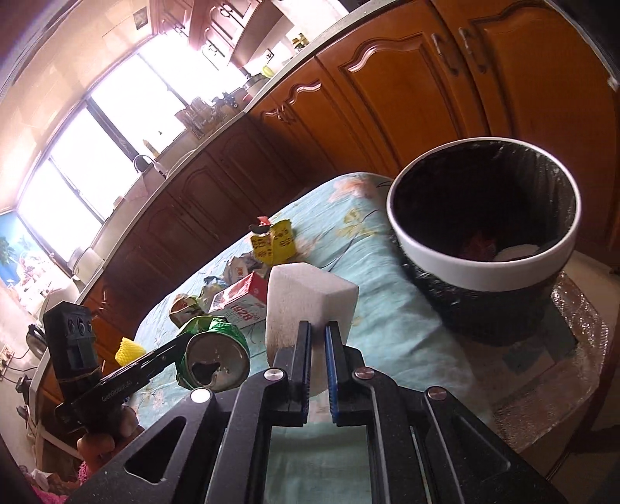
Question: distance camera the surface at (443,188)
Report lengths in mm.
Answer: 257 mm

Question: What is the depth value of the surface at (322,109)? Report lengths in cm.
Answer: 79.2 cm

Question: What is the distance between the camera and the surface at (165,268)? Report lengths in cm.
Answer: 138.9 cm

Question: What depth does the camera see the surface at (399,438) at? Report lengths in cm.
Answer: 4.7 cm

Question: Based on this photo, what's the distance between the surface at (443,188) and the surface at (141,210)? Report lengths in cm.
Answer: 157.5 cm

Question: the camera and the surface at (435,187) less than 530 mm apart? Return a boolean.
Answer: true

